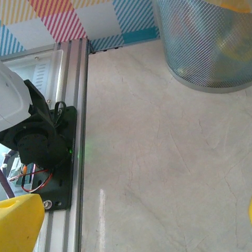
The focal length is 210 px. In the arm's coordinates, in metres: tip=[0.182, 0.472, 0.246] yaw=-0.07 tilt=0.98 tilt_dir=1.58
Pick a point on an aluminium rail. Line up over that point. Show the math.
Aluminium rail: at (76, 105)
Spot straight below the gripper: (166, 231)
Error right in the image ≈ -0.169 m
Error up in the image ≈ 0.236 m
Image right, in the arm's axes = (cos(yaw), sin(yaw)) = (cos(-0.07), sin(-0.07)) = (0.998, -0.070)
Image up, in the arm's axes = (-sin(yaw), cos(yaw)) = (0.070, 0.998)
Move = error right × image right + error up × image up = -0.169 × (0.998, -0.070) + 0.236 × (0.070, 0.998) = (-0.152, 0.247) m
Goal = tip + move = (0.182, 0.472) + (-0.152, 0.247) = (0.030, 0.719) m
Distance to move = √((-0.152)² + 0.247²) = 0.290 m
Lined up before moving (within 0.02 m)? 0.290 ≥ 0.02, so no
